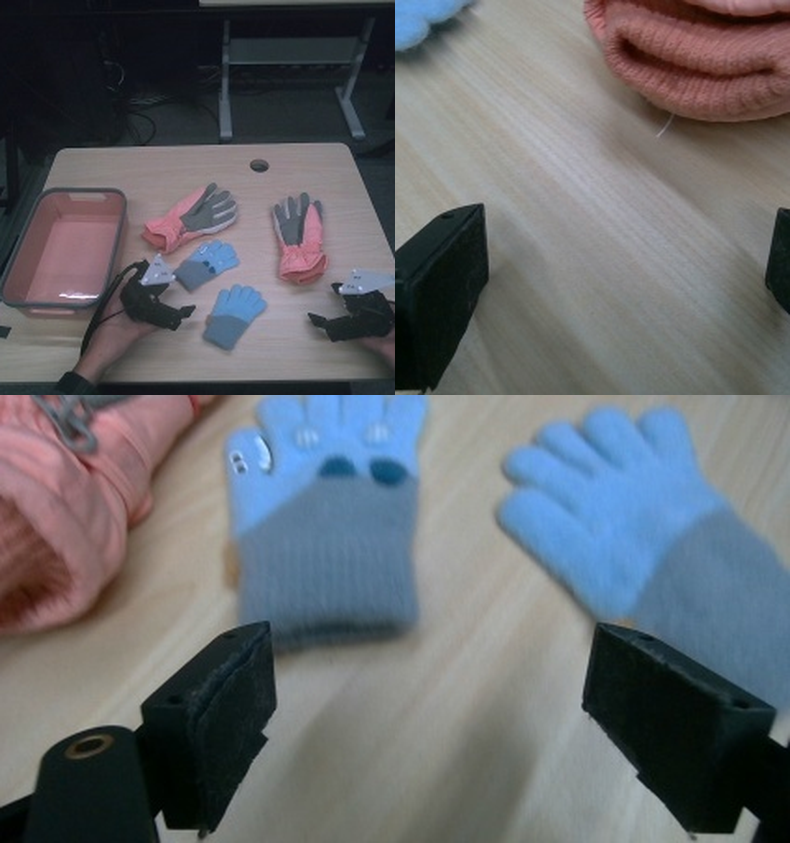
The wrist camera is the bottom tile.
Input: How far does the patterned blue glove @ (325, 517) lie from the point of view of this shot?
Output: about 13.6 centimetres
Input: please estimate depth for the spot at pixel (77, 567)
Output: about 10.8 centimetres
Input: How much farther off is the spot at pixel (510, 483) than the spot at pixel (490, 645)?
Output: about 3.3 centimetres
